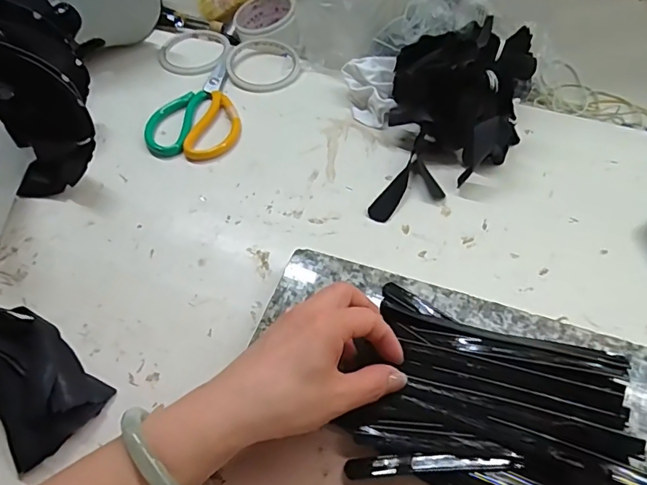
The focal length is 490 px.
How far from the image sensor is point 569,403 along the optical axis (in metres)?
0.325

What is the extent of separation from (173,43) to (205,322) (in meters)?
0.424

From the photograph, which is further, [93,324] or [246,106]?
[246,106]

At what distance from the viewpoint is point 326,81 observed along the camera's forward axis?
59.6 cm

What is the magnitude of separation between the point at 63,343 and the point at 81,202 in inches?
6.44

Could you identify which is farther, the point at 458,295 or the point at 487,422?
the point at 458,295

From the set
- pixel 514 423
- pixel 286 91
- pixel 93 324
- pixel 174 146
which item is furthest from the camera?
pixel 286 91

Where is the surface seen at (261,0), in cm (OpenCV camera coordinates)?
(-8.8, -34.4, 69.5)

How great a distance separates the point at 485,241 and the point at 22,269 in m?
0.427

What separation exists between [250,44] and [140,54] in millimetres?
145

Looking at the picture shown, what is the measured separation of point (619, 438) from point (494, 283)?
153 mm

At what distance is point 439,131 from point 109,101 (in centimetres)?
39.2

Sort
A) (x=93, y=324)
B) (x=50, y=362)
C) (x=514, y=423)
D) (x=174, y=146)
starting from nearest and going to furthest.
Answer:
(x=514, y=423) → (x=50, y=362) → (x=93, y=324) → (x=174, y=146)

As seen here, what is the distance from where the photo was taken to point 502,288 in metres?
0.429

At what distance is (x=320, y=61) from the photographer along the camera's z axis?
0.620 metres

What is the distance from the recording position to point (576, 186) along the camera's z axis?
1.629 ft

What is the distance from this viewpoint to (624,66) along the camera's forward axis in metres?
0.589

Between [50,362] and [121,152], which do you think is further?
[121,152]

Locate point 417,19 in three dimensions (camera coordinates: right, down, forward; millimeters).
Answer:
(103, -244, 538)

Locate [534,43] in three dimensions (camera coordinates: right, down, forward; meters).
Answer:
(0.246, -0.232, 0.570)

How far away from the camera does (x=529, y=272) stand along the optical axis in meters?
0.439

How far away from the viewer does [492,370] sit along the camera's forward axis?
0.340 metres

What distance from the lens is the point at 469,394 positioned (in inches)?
13.04
